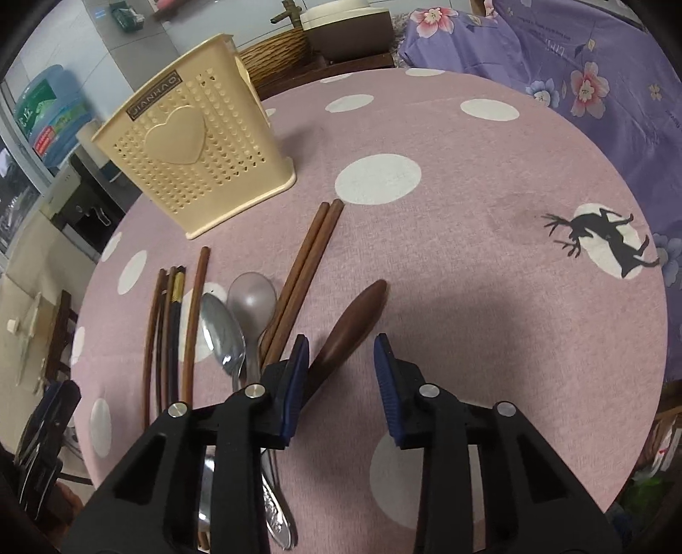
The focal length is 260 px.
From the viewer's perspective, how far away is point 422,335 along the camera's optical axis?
0.126 meters

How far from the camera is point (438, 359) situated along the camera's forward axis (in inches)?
4.62

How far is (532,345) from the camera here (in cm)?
10.3

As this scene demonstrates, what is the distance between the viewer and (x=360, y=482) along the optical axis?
3.73 inches

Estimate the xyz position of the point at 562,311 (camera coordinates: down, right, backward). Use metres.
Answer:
(0.020, 0.120, -0.104)

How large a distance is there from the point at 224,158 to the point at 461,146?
8.15 inches

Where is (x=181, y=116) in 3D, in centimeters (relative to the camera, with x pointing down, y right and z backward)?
(-12.2, -12.2, -14.5)

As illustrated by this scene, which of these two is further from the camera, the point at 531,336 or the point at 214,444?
the point at 531,336

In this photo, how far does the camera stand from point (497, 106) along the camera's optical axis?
22.4 centimetres

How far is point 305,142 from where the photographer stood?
0.278 metres

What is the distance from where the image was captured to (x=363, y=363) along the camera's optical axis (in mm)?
128

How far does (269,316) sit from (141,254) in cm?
26.6

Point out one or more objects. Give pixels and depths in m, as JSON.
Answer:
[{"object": "cream perforated utensil holder", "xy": [200, 145], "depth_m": 0.172}, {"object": "brown wooden spoon", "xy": [349, 324], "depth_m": 0.131}]

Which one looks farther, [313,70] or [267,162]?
[313,70]

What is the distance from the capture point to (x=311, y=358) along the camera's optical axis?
0.452 feet

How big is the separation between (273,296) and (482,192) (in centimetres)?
16.0

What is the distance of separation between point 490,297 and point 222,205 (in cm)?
23.4

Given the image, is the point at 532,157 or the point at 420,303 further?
the point at 532,157
